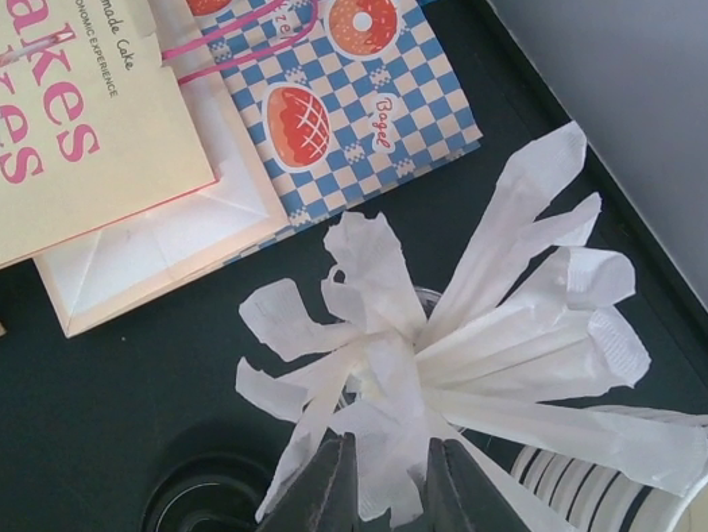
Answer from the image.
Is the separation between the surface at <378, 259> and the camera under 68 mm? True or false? false
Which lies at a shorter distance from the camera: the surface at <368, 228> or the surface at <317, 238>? the surface at <368, 228>
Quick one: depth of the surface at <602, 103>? 351 mm
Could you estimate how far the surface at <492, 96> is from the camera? 352 mm
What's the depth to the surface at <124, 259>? 313 mm
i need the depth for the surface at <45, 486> 316 mm
